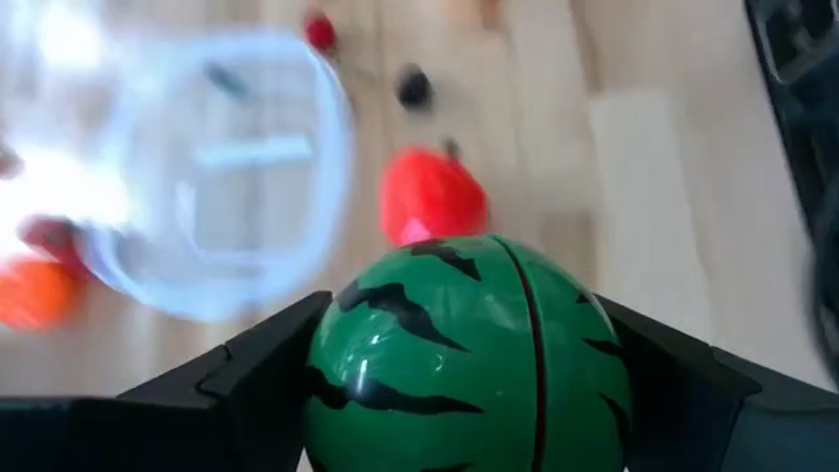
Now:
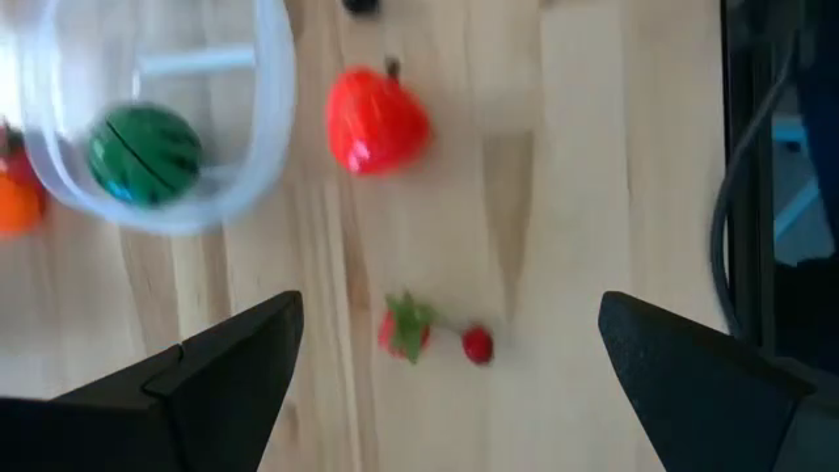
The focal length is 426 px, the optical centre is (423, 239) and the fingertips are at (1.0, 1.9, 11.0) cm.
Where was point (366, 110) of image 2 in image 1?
[424, 188]
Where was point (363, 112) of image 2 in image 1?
[421, 189]
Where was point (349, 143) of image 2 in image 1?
[403, 220]
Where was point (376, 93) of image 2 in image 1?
[436, 172]
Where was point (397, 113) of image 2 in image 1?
[456, 189]
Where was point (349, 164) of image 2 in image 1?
[401, 240]
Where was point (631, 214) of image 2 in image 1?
[710, 293]
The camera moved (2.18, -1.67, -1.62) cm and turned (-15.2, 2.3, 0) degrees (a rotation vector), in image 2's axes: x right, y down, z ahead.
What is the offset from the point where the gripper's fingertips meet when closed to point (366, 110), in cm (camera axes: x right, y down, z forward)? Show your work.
Match in image 1: (424, 188)
Lens distortion: small
With the camera's turn undone = (424, 188) rotated by (15.2, -2.3, 0) degrees = (406, 67)
Shift in y = 67 - 110 = -43 px
Pixels from centre = 67 - 239 = -172 px
Depth = (focal length × move down - pixels from centre × move ahead) / shift = (426 × (-1.67) - (-172) × (-1.62)) / (-43) = (-711.42 - 278.64) / (-43) = -990.06 / (-43) = 23.0 cm
Right of the camera = (x - centre x) × depth / focal length = (366 - 423) × 23.0 / 426 = -3.1 cm
Down from the camera = (y - centre y) × depth / focal length = (110 - 239) × 23.0 / 426 = -7.0 cm
From the fingertips = (right, down, depth) - fingertips = (-3.1, -7.0, 23.0) - (1.0, 1.9, 11.0) = (-4.1, -8.9, 12.0) cm
Is that point where the fingertips would close? no
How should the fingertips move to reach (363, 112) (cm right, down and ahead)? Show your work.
Match in image 1: (421, 189)
Lens distortion: small
With the camera's turn undone = (421, 189) rotated by (15.2, -2.3, 0) degrees = (403, 68)
Shift in y = 68 - 112 = -44 px
Pixels from centre = 68 - 239 = -171 px
Depth = (focal length × move down - pixels from centre × move ahead) / shift = (426 × (-1.67) - (-171) × (-1.62)) / (-44) = (-711.42 - 277.02) / (-44) = -988.44 / (-44) = 22.5 cm
Right of the camera = (x - centre x) × depth / focal length = (363 - 423) × 22.5 / 426 = -3.2 cm
Down from the camera = (y - centre y) × depth / focal length = (112 - 239) × 22.5 / 426 = -6.7 cm
From the fingertips = (right, down, depth) - fingertips = (-3.2, -6.7, 22.5) - (1.0, 1.9, 11.0) = (-4.2, -8.6, 11.5) cm
Is that point where the fingertips would close? no
